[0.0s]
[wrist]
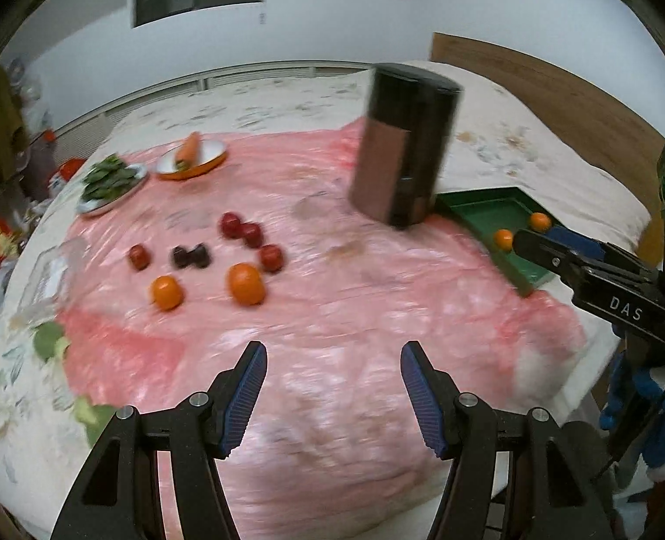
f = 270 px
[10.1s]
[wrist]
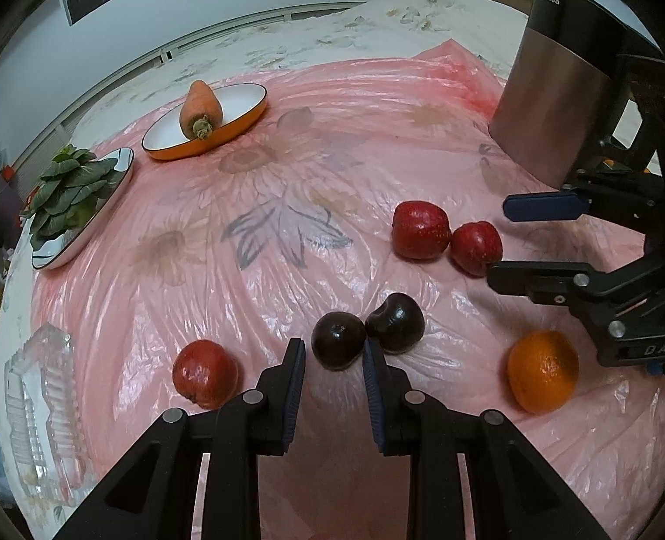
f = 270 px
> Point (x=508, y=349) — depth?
Roughly 120 mm
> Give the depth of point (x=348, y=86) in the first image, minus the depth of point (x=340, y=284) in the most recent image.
908 mm
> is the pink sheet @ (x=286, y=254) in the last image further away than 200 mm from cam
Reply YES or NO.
NO
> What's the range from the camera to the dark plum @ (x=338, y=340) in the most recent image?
Roughly 115 mm
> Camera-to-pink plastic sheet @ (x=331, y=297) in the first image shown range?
Roughly 281 mm
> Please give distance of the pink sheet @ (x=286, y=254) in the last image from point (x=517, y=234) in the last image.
Roughly 159 mm
